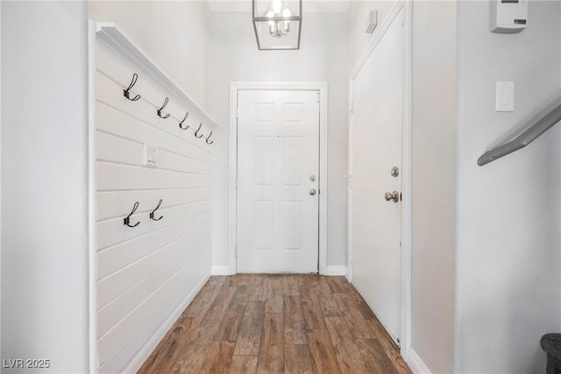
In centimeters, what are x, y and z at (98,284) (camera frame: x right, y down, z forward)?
(-69, 37, 114)

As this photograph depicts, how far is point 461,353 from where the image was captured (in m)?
1.12

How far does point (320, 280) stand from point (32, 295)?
7.26 ft

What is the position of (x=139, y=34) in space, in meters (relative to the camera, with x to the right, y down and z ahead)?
(-0.74, -0.81, 1.58)

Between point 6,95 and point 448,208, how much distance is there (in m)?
1.67

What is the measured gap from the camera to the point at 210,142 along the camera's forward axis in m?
2.87

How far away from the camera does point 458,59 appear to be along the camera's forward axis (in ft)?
3.66

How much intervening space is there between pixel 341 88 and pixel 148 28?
6.23 ft

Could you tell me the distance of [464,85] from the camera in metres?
1.11

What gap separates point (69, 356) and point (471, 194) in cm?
159

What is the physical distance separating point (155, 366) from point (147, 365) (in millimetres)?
42

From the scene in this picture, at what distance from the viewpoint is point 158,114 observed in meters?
1.68

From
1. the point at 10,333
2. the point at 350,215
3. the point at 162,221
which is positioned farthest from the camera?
the point at 350,215

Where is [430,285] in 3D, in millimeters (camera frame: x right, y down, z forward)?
(654, 427, 1302)

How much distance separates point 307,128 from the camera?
9.93 ft

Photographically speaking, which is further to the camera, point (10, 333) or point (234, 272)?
point (234, 272)

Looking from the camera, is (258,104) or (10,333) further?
(258,104)

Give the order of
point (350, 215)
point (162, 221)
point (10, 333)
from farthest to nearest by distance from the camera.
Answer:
point (350, 215) > point (162, 221) > point (10, 333)

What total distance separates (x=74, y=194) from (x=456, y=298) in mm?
1456

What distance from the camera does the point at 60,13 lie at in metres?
1.06

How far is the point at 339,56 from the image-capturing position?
3027mm

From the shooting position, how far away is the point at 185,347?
1650mm

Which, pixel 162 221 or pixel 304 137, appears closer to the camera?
pixel 162 221
